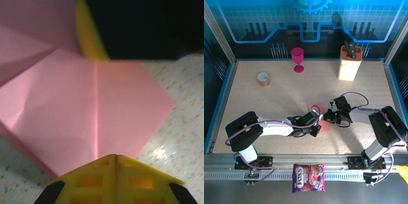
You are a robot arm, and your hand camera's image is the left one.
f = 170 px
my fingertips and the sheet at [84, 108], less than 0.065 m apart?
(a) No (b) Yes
b
